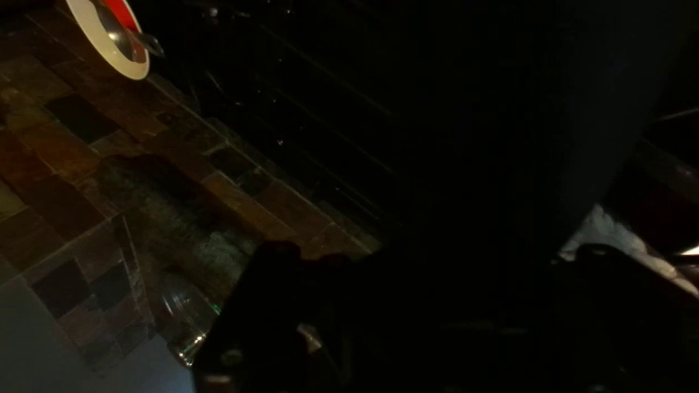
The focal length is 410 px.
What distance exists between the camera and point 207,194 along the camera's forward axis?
1.754 feet

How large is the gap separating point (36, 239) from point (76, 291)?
0.095 m

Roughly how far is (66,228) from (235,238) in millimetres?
190

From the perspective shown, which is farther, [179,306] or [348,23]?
[179,306]

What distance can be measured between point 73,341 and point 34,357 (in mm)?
53

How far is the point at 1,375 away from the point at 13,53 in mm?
446

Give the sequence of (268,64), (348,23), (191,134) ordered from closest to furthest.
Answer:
1. (348,23)
2. (268,64)
3. (191,134)

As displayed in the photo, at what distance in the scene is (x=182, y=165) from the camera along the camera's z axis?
0.552m

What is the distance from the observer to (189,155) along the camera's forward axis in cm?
56.5

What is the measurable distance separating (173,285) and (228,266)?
121 millimetres

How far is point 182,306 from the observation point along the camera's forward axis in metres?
0.509

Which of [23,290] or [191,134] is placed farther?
[191,134]

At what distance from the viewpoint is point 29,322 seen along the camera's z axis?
46.7cm

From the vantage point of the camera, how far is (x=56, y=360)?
0.556 meters

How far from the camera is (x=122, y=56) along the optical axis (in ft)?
1.327

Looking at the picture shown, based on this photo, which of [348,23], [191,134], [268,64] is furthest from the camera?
[191,134]

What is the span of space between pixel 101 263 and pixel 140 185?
14.3 cm

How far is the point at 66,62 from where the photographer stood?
2.029 feet

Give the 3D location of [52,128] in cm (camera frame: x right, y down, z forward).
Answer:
(-38.9, -8.9, 53.7)

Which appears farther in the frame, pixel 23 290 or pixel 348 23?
pixel 23 290

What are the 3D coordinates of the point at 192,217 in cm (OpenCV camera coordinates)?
(-16.9, 2.2, 43.9)

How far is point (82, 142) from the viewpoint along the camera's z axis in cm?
53.5

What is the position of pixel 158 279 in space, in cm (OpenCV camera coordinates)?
(-24.5, 10.7, 52.4)
